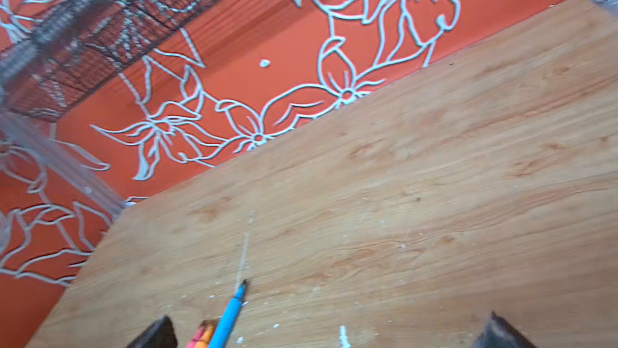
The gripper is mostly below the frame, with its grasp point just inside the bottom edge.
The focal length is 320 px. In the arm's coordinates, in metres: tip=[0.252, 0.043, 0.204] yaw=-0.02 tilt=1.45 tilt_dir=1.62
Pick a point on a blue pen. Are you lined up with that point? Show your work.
Blue pen: at (218, 339)
Where the gripper would land if lowered vertically: below the picture
Gap right in the picture: about -0.254 m
Gap up in the picture: about 0.140 m
Picture right, in the arm's axes = (cos(yaw), sin(yaw)) = (cos(-0.02), sin(-0.02)) = (1.000, -0.020)
Picture up, in the arm's axes = (-sin(yaw), cos(yaw)) = (0.020, 1.000)
Move = gap right * picture right + gap up * picture up = -0.254 * (1.000, -0.020) + 0.140 * (0.020, 1.000) = (-0.251, 0.145) m
New position = tip + move = (0.252, 0.043) + (-0.251, 0.145) = (0.001, 0.188) m
Distance to move = sqrt((-0.251)^2 + 0.145^2) = 0.290 m
Lined up (within 0.02 m)? 0.290 >= 0.02, so no
